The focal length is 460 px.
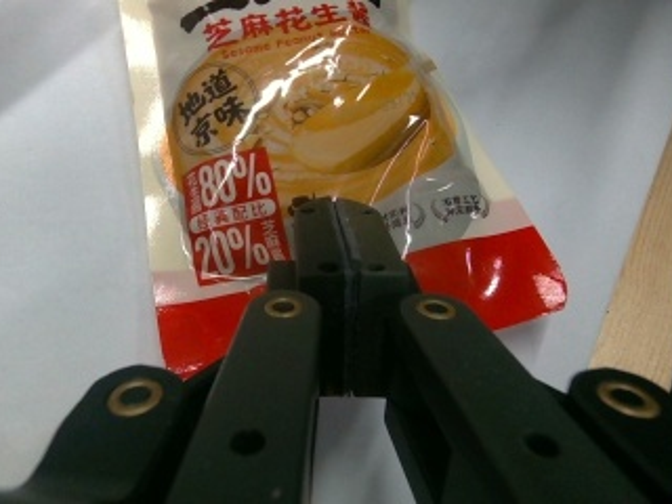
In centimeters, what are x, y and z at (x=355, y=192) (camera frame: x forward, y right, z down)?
(10.2, 0.4, -1.3)

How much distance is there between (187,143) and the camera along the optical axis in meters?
0.107

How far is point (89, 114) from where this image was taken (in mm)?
119

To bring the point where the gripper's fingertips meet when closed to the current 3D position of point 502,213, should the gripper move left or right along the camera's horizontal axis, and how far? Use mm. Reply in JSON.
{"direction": "right", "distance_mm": 39}

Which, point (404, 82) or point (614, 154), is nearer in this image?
point (404, 82)

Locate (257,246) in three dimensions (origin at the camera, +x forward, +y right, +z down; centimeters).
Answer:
(9.5, -1.7, -0.1)

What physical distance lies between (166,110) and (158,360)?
0.204ft

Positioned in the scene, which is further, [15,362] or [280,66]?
[280,66]

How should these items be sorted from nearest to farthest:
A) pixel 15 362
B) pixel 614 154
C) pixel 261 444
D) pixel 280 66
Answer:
pixel 261 444, pixel 15 362, pixel 280 66, pixel 614 154

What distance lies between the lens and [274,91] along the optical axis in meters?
0.108

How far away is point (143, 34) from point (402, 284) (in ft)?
0.340

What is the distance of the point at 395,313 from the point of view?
0.233 feet

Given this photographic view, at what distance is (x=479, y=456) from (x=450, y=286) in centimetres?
5.1

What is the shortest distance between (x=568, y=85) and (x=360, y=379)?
0.446 ft

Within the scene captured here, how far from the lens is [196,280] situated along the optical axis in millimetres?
96

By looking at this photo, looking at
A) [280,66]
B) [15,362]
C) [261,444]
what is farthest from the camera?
[280,66]

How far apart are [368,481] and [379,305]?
0.043 metres

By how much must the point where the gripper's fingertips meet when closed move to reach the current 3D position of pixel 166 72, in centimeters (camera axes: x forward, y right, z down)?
(0.3, -4.6, -5.4)

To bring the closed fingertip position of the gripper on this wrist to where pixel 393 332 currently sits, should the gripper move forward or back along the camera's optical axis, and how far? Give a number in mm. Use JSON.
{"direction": "back", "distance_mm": 41}

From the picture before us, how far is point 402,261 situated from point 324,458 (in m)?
0.047

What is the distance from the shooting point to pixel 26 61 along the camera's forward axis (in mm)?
123

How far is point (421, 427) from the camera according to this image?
0.069 metres

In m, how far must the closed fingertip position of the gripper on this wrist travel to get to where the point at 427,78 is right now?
0.059

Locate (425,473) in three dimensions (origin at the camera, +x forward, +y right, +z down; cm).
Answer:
(6.7, 1.3, 3.2)

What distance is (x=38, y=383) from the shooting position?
89 mm

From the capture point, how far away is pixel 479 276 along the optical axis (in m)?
0.103

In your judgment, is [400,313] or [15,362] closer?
[400,313]
